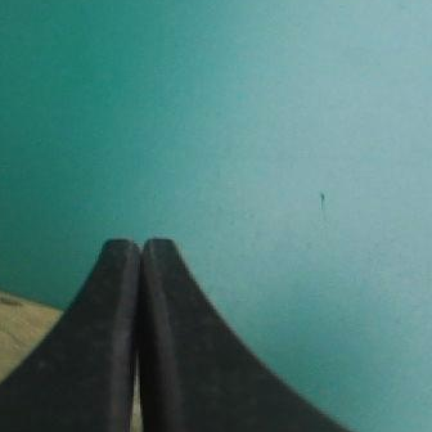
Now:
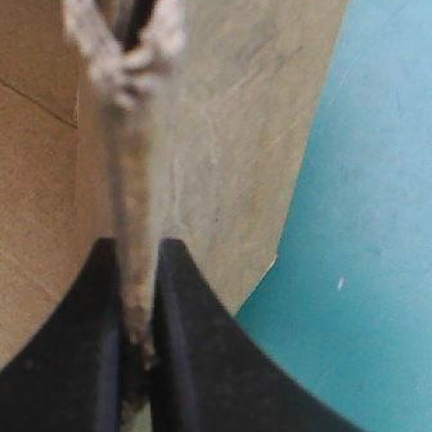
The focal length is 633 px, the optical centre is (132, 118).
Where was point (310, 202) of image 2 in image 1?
out of view
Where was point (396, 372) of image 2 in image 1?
out of view
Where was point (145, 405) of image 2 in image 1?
on the gripper
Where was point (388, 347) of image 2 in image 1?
out of view
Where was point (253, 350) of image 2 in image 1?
on the gripper
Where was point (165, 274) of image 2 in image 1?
on the gripper
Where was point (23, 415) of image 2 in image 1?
on the gripper
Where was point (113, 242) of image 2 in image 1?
on the gripper
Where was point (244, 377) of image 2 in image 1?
on the gripper
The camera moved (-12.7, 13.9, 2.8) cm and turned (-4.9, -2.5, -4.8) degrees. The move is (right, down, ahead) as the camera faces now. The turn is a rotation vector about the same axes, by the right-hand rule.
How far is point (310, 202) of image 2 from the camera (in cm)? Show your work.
Same point in image 1: out of view, so can't triangulate
Depth ≈ 27.6 cm
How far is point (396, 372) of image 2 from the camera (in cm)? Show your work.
Same point in image 1: out of view, so can't triangulate
Depth ≈ 25.3 cm
